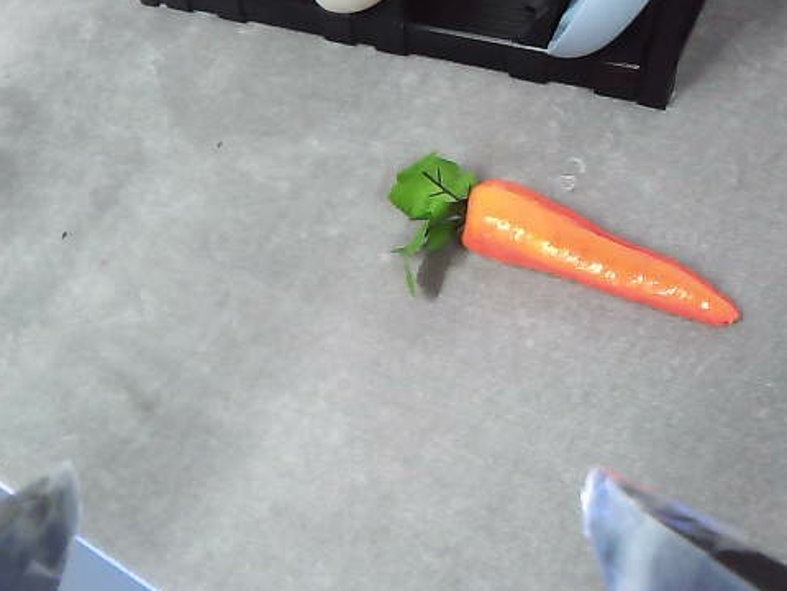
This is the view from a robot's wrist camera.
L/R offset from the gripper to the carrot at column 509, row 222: right 87 mm
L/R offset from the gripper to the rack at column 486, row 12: right 95 mm
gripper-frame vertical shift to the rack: up 100 mm
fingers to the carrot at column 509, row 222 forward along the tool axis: 256 mm
